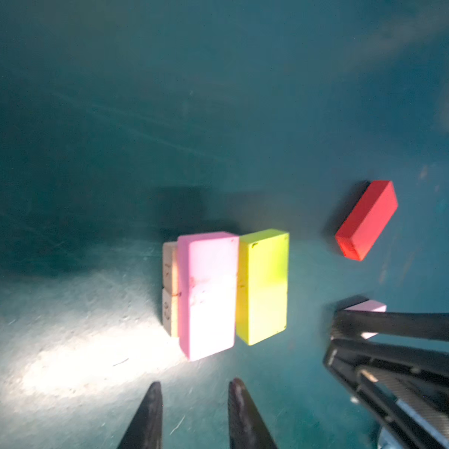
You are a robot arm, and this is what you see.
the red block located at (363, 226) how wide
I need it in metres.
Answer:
Approximately 0.033 m.
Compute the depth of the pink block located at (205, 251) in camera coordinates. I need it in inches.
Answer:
Maybe 4.9 in.
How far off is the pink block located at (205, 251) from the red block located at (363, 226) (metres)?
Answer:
Just about 0.156 m.
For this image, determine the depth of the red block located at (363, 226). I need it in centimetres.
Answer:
Roughly 20.6 cm from the viewpoint.
